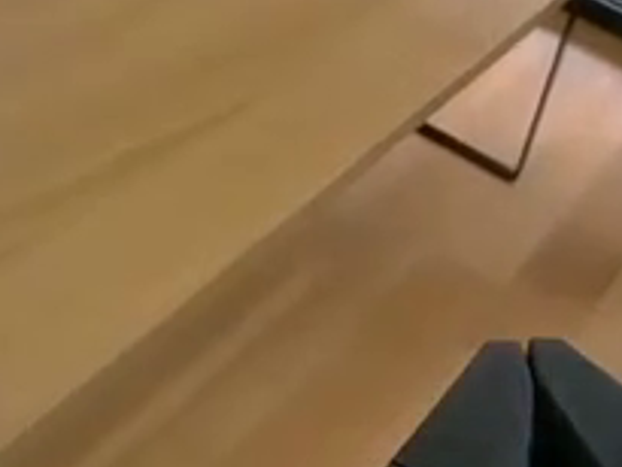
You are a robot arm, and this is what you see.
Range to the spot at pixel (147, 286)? about 0.311 meters
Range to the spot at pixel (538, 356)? about 0.100 meters
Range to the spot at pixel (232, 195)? about 0.345 meters
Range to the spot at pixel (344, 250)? about 0.545 meters
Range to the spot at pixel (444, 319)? about 0.517 meters
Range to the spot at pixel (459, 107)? about 0.654 meters
